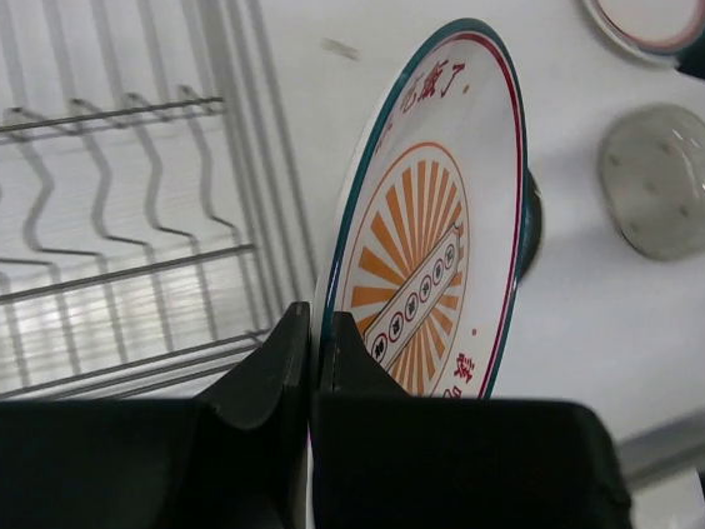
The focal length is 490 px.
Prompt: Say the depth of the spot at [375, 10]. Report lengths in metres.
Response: Estimated at 0.413 m.

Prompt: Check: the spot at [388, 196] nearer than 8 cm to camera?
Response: nope

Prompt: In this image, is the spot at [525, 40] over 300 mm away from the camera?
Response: yep

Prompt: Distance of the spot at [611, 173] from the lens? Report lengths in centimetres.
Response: Its depth is about 46.0 cm.

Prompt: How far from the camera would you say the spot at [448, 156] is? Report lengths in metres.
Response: Roughly 0.205 m.

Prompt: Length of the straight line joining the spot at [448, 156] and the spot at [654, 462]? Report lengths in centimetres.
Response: I'd say 40.3 cm.

